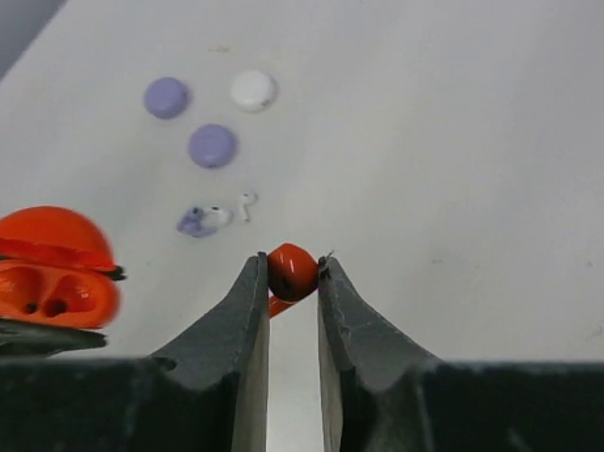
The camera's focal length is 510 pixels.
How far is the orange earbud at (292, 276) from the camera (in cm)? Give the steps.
Physical size ≈ 1.6 cm
Opposite edges: (292, 244), (293, 303)
Size in the image = √((293 - 292)² + (303 - 244)²) = 59 px
Distance from the camera = focal length × physical size / size in the image = 510 × 1.6 / 59 = 13.8 cm
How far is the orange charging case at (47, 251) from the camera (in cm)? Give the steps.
Physical size ≈ 4.2 cm
Opposite edges: (46, 324), (49, 206)
Size in the image = √((49 - 46)² + (324 - 206)²) = 118 px
Distance from the camera = focal length × physical size / size in the image = 510 × 4.2 / 118 = 18.2 cm
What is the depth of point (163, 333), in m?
0.486
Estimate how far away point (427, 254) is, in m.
0.462
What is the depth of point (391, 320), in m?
0.447
